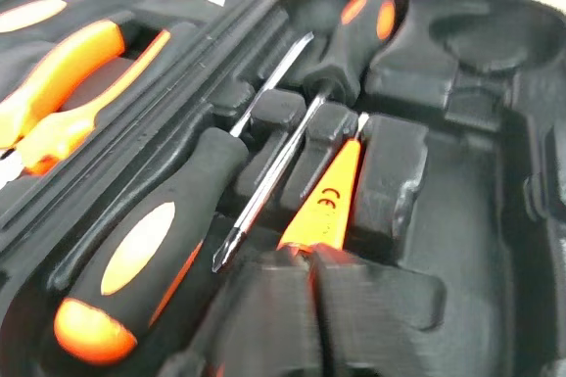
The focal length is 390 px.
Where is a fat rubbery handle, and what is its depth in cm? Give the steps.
Pixel: (140, 259)
Opposite edges: (120, 224), (188, 268)
Span in the image = sqrt((188 - 120)**2 + (268 - 224)**2) = 81 px
Real span ~ 2.2 cm
Distance = focal length * real span / span in the image = 390 * 2.2 / 81 = 10.6 cm
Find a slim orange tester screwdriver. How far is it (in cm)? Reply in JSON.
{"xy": [325, 206], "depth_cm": 10.9}
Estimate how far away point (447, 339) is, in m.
0.104
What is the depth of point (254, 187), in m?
0.122
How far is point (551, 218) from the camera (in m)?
0.110
